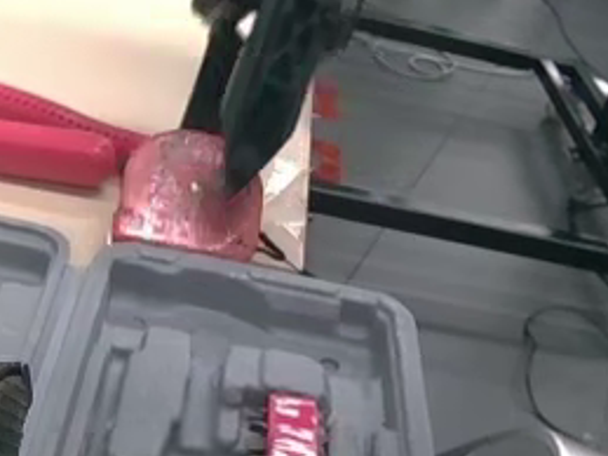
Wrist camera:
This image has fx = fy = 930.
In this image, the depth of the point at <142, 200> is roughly 37.1 centimetres.
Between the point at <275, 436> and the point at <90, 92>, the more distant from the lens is the point at <90, 92>.
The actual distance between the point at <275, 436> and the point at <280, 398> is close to 1.8 centimetres.
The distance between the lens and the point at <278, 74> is 35.2 centimetres.
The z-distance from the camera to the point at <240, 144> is 35.4 centimetres.
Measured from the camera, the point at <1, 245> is 33.0 centimetres away.
